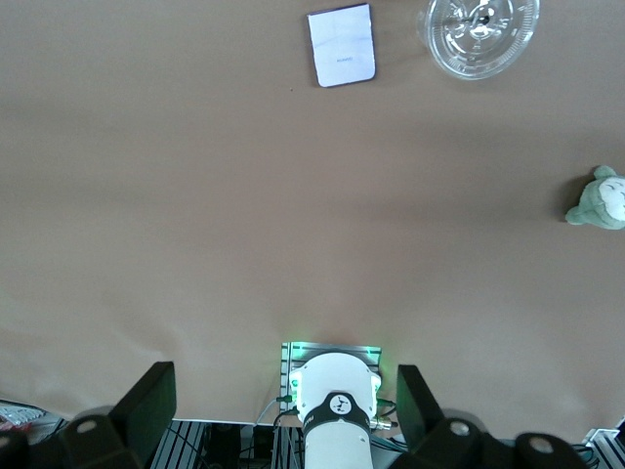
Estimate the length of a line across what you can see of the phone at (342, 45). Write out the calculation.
Physical span ~ 7.7 cm
Endpoints: (313, 50), (373, 41)
Apparent span = sqrt((373 - 313)**2 + (50 - 41)**2) = 61 px
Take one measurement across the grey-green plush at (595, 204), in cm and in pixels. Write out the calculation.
Physical span ~ 8.2 cm
Endpoints: (595, 170), (595, 226)
Apparent span = 226 - 170 = 56 px
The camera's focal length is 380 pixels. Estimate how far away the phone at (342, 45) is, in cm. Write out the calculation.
Distance from the camera = focal length * physical span / apparent span = 380 * 7.7 / 61 = 48.0 cm
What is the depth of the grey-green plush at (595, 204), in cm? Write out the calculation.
Distance from the camera = focal length * physical span / apparent span = 380 * 8.2 / 56 = 55.6 cm
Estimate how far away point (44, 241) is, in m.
0.628
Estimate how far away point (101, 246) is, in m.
0.631
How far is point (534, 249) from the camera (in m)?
0.621
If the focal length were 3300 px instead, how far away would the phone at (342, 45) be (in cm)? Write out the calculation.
Distance from the camera = focal length * physical span / apparent span = 3300 * 7.7 / 61 = 416.6 cm
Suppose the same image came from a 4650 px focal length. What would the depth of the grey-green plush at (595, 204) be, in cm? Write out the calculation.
Distance from the camera = focal length * physical span / apparent span = 4650 * 8.2 / 56 = 680.9 cm
